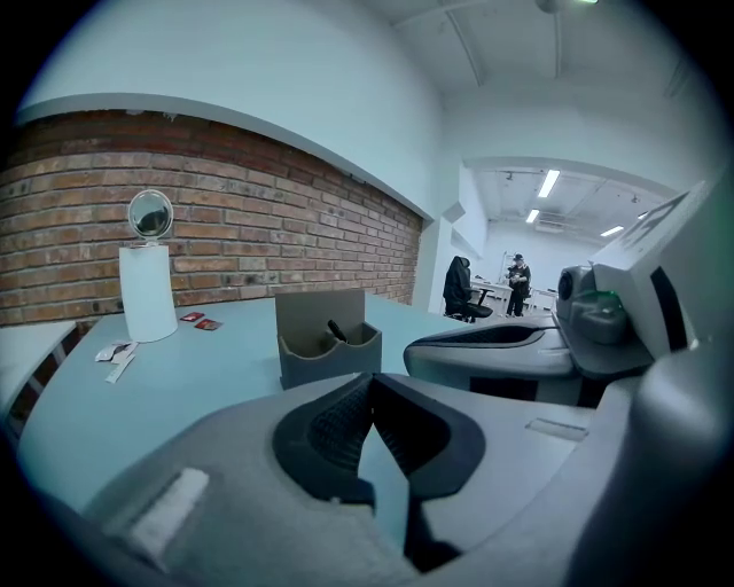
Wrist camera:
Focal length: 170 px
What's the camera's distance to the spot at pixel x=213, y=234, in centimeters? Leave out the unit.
46.8
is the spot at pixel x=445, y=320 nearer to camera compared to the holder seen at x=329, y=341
No.
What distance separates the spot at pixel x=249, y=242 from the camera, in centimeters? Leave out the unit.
57.3
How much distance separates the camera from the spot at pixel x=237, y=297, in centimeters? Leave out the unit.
58.0
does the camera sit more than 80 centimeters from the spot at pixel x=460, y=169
Yes.
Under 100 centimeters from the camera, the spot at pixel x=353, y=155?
Yes.
